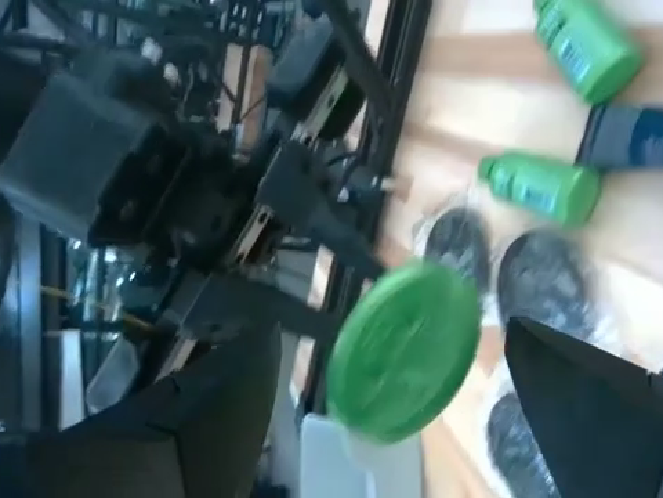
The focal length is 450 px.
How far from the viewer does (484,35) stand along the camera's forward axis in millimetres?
395

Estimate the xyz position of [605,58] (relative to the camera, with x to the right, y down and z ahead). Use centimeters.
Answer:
(15.8, -11.0, 24.8)

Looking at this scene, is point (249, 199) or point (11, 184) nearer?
point (11, 184)

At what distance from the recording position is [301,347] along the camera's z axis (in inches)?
32.56

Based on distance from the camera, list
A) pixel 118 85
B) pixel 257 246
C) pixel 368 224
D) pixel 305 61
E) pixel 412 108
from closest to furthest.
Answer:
pixel 118 85 → pixel 305 61 → pixel 257 246 → pixel 412 108 → pixel 368 224

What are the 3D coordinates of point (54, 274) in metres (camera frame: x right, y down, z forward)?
(-2.729, 0.254, 4.554)

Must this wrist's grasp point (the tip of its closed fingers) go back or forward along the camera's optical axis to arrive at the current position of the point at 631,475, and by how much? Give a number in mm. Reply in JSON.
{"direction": "back", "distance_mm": 45}

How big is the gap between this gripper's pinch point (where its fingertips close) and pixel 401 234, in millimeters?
409

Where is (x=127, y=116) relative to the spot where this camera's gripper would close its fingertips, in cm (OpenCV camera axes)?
(-7.8, -6.0, 3.1)

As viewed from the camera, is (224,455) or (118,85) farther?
(118,85)

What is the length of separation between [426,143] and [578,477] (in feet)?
1.415

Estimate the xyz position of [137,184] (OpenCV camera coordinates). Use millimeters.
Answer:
(-65, -22, 154)

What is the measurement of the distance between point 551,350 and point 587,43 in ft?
0.826

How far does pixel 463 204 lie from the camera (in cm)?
40.2

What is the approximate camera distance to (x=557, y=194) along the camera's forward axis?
27.0cm

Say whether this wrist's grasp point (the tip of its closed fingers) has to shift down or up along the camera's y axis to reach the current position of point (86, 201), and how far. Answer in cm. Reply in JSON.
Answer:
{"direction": "up", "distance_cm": 3.5}

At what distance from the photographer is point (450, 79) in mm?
440

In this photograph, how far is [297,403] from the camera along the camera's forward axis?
2.615 ft

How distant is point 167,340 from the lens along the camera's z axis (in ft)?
0.634

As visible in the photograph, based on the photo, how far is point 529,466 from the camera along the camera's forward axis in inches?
11.48

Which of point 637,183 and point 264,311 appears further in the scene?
point 637,183

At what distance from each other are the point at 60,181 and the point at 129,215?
2.5 centimetres

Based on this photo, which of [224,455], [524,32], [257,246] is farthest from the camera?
[524,32]

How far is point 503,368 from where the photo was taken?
33.5 cm

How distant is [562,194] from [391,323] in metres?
0.222

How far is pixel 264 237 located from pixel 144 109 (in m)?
0.077
